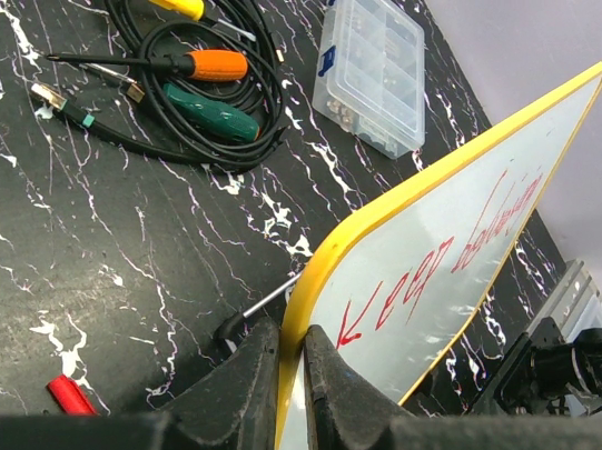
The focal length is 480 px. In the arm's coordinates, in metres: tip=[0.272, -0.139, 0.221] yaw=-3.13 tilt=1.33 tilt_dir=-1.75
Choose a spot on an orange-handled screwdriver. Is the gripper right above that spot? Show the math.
Orange-handled screwdriver: at (206, 66)
Where the gripper would land: (289, 328)
Gap right in the image: about 0.040 m, after correcting for the viewing angle (in raw pixels, the point is left of the landing spot)
Gap up in the image: about 0.279 m
Image right, in the arm's axes = (cos(yaw), sin(yaw)) = (cos(-3.13), sin(-3.13)) = (-1.000, -0.012)
Image up, in the arm's axes = (-sin(yaw), cos(yaw)) = (0.012, -1.000)
Move = gap right * image right + gap up * image up = 0.040 * (-1.000, -0.012) + 0.279 * (0.012, -1.000) = (-0.037, -0.279) m
Goal = tip + move = (0.272, -0.139) + (-0.037, -0.279) = (0.235, -0.418) m
Distance to move = sqrt((-0.037)^2 + (-0.279)^2) = 0.281 m
Lined up (within 0.02 m)? 0.281 >= 0.02, so no
